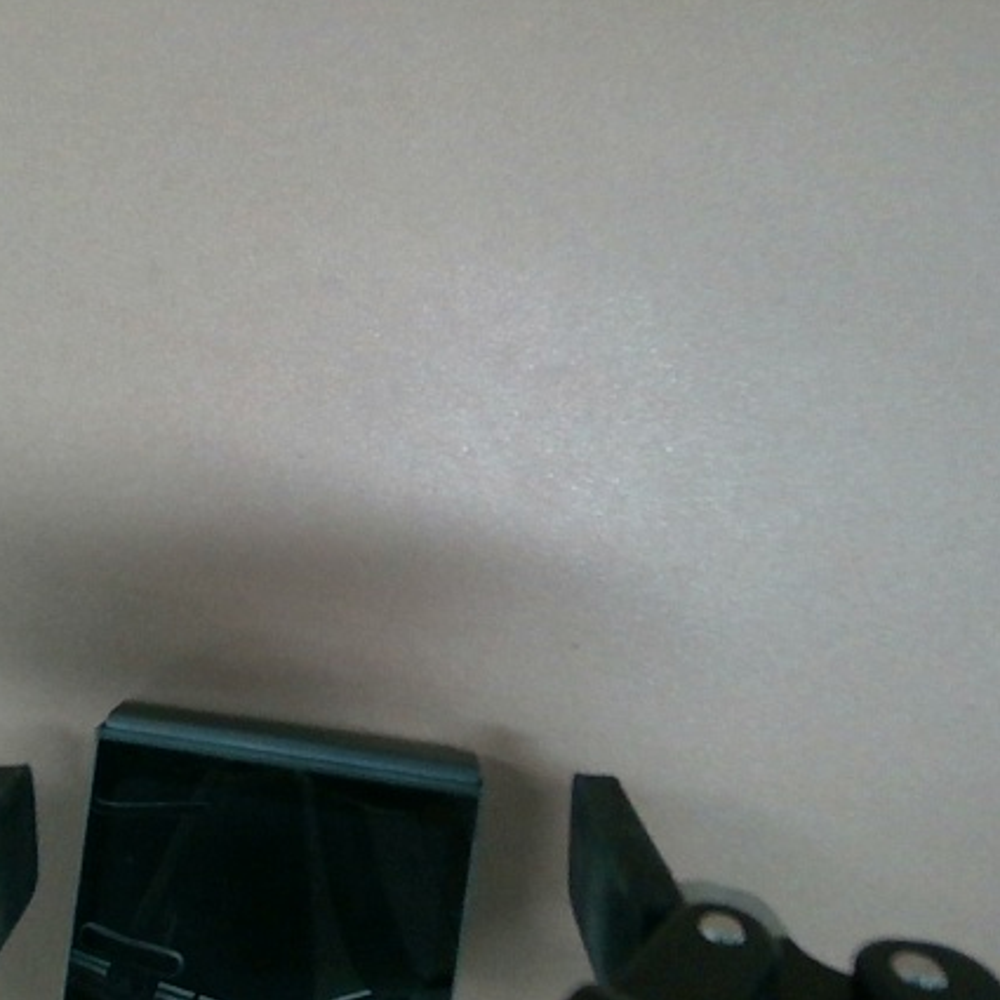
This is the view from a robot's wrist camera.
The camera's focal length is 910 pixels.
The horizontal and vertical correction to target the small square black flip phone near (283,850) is 0.005 meters to the left and 0.012 meters down.
